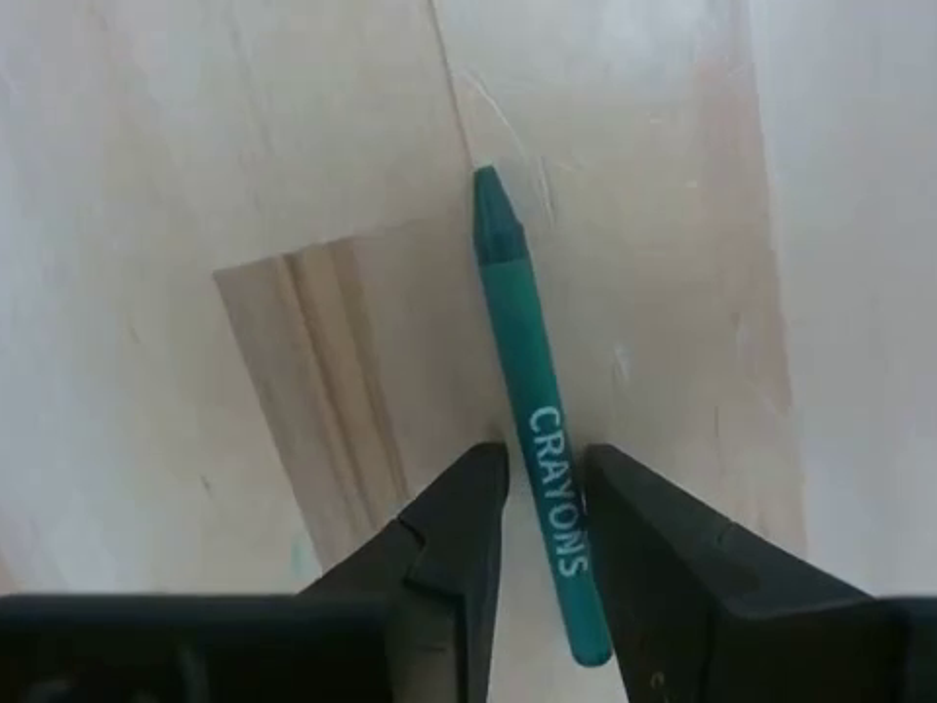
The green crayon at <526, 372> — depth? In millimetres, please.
around 99 millimetres

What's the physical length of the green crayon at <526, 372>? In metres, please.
around 0.088 metres

